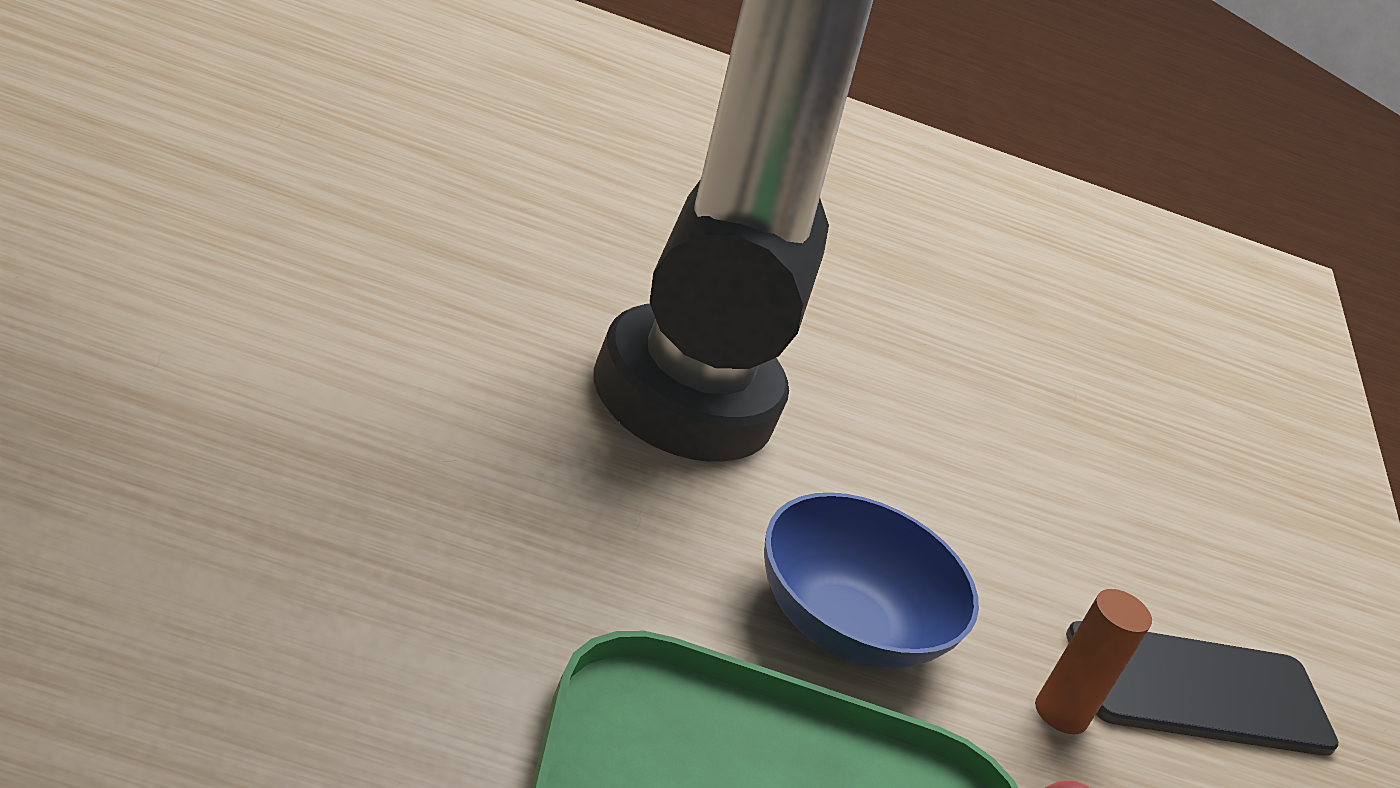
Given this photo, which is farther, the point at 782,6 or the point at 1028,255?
the point at 1028,255

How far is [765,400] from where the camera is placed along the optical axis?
1.34 m

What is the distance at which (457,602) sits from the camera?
1169 mm

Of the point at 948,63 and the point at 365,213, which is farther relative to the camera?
the point at 948,63

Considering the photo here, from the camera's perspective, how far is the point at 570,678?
44.94 inches

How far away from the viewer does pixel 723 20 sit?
3.58m

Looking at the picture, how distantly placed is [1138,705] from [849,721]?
190 millimetres

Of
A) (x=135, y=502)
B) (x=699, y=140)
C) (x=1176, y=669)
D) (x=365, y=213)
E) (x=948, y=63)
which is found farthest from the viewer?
(x=948, y=63)

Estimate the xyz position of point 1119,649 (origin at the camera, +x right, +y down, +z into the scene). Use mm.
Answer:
(225, 137, 1213)

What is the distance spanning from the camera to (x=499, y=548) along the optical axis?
121.3 centimetres

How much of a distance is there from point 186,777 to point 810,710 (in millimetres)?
336

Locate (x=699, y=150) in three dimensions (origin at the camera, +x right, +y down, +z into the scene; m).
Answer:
(0.000, -0.175, 1.623)

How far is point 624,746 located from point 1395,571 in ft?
2.04

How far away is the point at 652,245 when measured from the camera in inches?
59.13

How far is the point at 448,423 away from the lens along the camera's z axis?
1282 millimetres

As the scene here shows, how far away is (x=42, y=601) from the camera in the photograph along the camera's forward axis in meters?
1.07

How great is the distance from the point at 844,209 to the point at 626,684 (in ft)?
1.85
